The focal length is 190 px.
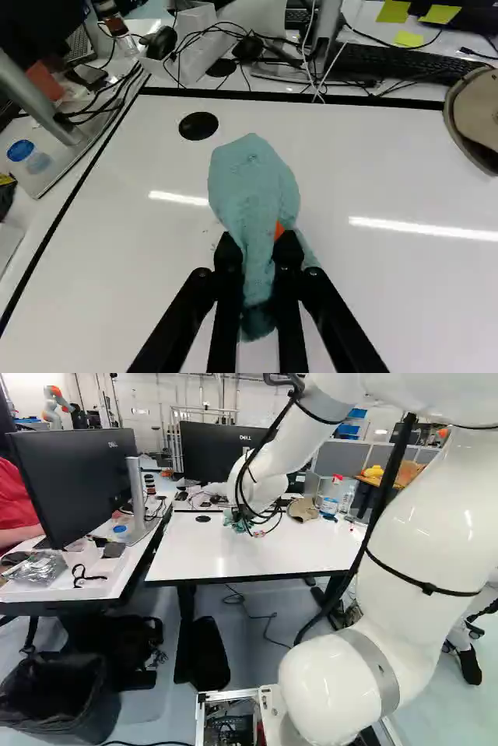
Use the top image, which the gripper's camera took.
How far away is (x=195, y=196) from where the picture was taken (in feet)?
1.054

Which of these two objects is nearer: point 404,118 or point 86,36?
point 404,118

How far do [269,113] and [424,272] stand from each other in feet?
1.273

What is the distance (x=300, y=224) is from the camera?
29.5 cm

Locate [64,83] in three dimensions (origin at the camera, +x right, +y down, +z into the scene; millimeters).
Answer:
(-580, -334, 542)

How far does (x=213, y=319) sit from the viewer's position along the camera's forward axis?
0.234m

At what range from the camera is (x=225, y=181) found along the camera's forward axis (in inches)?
5.40

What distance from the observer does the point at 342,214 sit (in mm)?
298

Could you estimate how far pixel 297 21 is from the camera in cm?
54.1

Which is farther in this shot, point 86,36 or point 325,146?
point 86,36

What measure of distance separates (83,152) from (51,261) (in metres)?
0.262

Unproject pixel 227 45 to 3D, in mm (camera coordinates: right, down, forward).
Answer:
(-77, -400, 498)

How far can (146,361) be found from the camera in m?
0.078

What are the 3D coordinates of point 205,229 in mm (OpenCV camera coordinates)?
(-80, 57, 292)

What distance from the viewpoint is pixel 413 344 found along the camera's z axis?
0.215 meters

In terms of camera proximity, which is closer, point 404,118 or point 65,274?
point 65,274

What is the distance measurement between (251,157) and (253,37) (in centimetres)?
51.8

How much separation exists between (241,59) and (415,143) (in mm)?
454

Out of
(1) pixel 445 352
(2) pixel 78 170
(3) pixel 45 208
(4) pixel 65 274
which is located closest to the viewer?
(1) pixel 445 352

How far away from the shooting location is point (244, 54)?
0.479m

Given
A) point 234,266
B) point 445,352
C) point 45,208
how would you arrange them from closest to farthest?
point 234,266 → point 445,352 → point 45,208

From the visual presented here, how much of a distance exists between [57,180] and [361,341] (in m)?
0.570

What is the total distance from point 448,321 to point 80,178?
671mm
